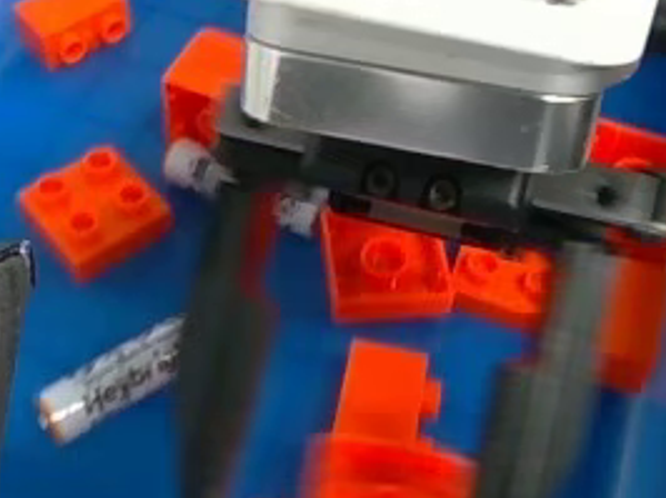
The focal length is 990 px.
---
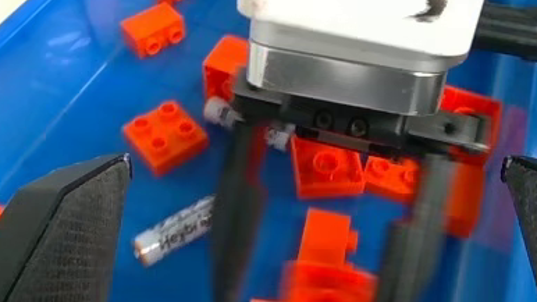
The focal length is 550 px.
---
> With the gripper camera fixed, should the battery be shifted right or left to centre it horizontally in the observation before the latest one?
Right
